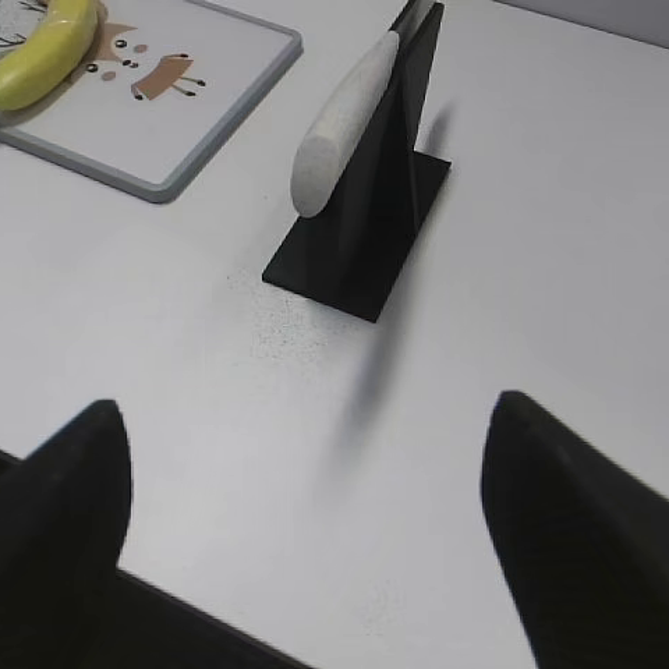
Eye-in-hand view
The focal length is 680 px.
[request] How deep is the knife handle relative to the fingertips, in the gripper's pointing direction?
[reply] 18.0 cm
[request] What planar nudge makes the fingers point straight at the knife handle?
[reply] 1.1 cm right and 2.0 cm up
